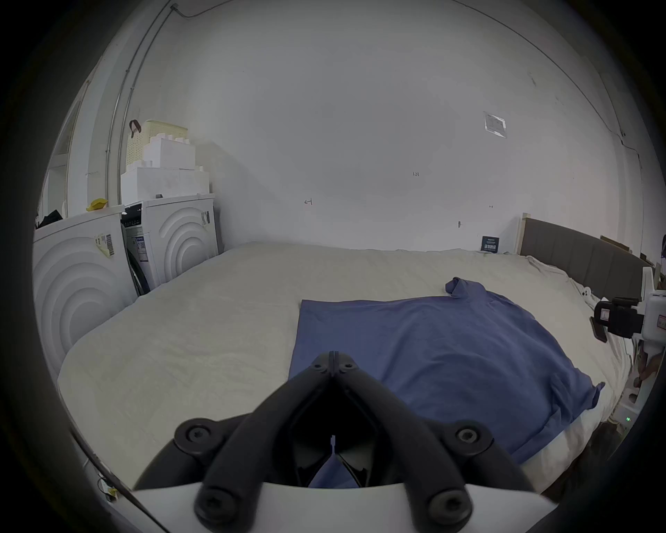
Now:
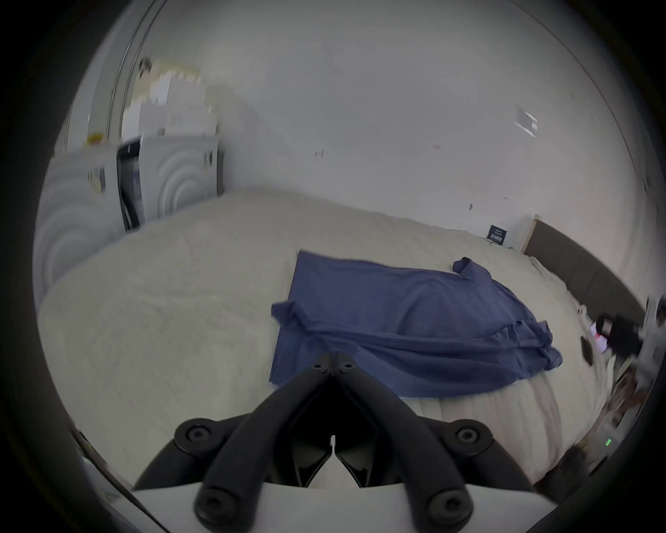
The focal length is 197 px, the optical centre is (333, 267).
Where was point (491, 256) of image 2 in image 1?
[485, 268]
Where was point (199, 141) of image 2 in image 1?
[195, 201]
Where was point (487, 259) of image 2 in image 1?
[481, 272]
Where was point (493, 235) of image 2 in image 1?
[486, 245]
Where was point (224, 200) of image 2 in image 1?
[225, 257]
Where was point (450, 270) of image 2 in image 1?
[442, 292]
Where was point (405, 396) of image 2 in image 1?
hidden
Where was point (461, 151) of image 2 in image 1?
[439, 173]
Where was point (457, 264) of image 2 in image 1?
[449, 286]
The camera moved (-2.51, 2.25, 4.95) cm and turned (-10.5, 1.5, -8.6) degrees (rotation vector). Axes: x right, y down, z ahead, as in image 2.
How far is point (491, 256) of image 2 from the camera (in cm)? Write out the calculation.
In image 1: (485, 268)
Lens distortion: too large to triangulate
Depth: about 73.1 cm
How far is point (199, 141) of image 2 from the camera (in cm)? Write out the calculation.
In image 1: (195, 201)
Lens distortion: too large to triangulate
Depth: about 69.2 cm
